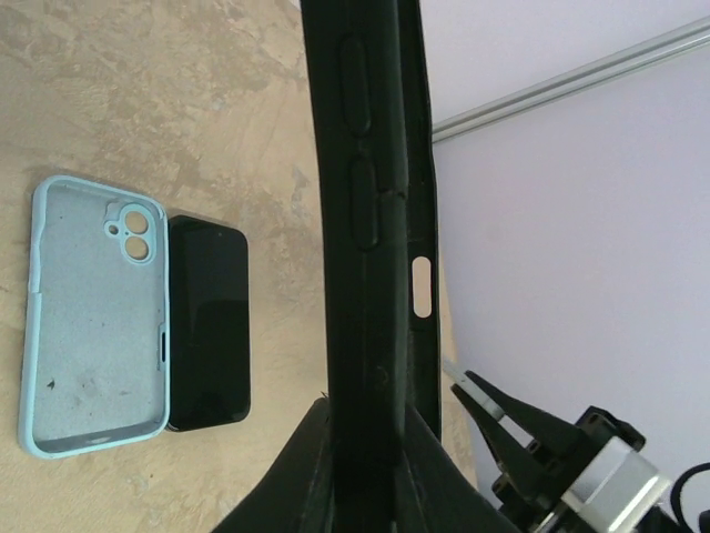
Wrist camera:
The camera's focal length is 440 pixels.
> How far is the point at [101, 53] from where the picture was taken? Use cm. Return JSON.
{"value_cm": 28.8}
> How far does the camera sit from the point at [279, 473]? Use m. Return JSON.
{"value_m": 0.062}
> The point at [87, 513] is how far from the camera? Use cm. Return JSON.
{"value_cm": 22.8}
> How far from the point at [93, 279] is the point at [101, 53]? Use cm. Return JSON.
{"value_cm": 15.6}
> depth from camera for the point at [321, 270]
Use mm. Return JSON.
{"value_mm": 451}
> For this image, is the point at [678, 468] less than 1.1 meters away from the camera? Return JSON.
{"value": true}
